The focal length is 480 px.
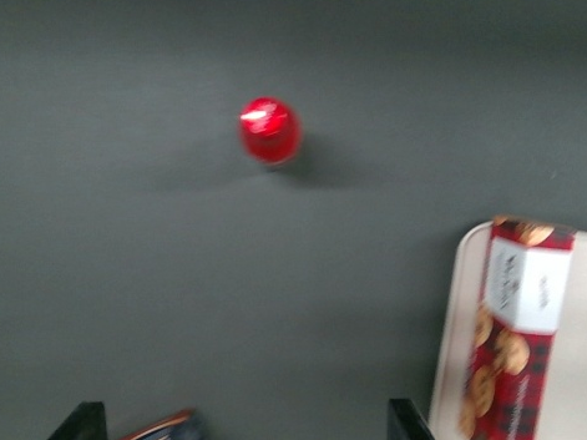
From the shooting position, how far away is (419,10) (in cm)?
49.0

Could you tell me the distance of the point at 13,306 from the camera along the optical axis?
1.659 feet

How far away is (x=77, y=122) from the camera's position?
19.21 inches

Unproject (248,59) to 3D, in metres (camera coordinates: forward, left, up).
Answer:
(0.488, 0.045, 0.159)

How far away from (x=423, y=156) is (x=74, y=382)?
439 mm

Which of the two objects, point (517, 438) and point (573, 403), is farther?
point (573, 403)

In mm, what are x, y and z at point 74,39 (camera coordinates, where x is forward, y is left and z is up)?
(483, 219, 180)

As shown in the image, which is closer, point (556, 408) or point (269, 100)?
point (269, 100)

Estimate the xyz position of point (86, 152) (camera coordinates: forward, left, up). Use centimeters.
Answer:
(49.0, 21.1, 6.8)

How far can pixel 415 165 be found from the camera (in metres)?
0.495

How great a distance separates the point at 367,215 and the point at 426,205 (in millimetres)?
61

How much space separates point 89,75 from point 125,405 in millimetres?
349

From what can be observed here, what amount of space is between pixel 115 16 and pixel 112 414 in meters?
0.416

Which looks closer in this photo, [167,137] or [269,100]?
[269,100]

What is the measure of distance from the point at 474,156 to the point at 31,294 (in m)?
0.480

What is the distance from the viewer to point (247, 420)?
514 mm

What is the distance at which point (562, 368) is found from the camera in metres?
0.512

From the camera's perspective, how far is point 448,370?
50.7cm

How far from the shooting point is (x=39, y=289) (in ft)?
1.631

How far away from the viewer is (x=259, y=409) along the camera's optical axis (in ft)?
1.683

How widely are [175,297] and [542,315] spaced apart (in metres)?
0.350
